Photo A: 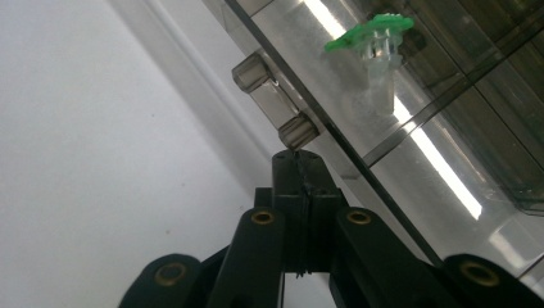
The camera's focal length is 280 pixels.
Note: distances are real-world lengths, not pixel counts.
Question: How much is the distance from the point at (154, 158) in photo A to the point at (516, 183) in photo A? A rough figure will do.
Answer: 0.18 meters

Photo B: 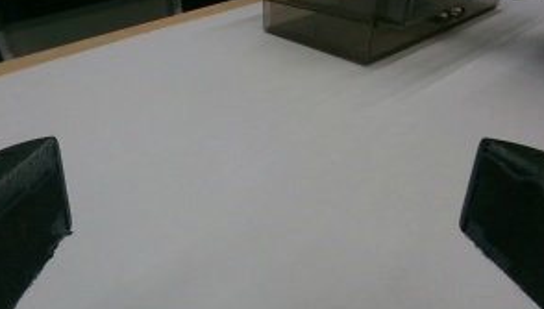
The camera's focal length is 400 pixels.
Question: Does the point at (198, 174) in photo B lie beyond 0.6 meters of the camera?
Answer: no

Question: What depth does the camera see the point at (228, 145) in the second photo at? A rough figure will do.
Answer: 0.26 meters

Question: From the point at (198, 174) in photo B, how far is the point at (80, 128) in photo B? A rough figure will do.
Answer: 0.11 meters

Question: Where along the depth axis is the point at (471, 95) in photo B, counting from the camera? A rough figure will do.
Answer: 0.31 meters

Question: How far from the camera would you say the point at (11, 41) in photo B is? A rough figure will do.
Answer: 0.40 meters

